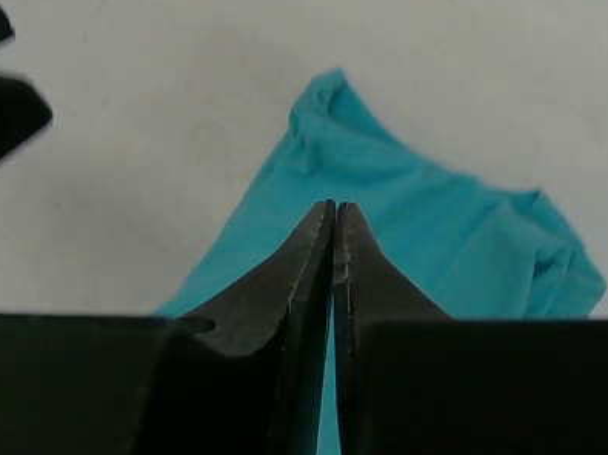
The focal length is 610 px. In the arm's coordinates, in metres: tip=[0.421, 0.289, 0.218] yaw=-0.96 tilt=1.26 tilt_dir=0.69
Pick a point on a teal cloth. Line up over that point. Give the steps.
Teal cloth: pixel (491, 252)
Where the gripper would land: (435, 309)
Error right in the image ≈ 0.033 m
Error up in the image ≈ 0.027 m
Image right, in the arm's axes = (cos(yaw), sin(yaw)) = (cos(-0.96), sin(-0.96)) = (0.574, -0.819)
Image up, in the arm's axes = (-sin(yaw), cos(yaw)) = (0.819, 0.574)
Move = error right * image right + error up * image up = 0.033 * (0.574, -0.819) + 0.027 * (0.819, 0.574) = (0.041, -0.012) m
New position = tip + move = (0.421, 0.289) + (0.041, -0.012) = (0.462, 0.277) m
Length of the move = sqrt(0.041^2 + (-0.012)^2) = 0.043 m
Already lined up (within 0.02 m)? 0.043 >= 0.02, so no
